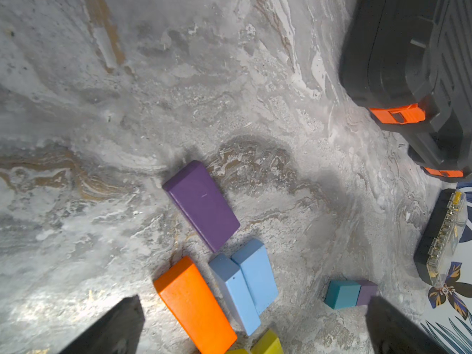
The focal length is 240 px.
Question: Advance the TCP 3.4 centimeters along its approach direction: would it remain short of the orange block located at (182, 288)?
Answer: Yes.

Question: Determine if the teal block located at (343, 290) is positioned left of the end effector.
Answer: No.

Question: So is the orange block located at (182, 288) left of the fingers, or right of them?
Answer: left

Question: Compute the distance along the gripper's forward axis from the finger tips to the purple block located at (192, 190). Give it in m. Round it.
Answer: 0.08

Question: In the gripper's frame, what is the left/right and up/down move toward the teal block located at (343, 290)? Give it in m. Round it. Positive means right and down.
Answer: (0.12, 0.18)

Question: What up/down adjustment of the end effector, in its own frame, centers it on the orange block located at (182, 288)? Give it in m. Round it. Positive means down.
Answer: 0.05

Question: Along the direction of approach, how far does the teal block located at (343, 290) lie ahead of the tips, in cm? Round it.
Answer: 15

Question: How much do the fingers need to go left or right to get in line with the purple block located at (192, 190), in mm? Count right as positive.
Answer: -42

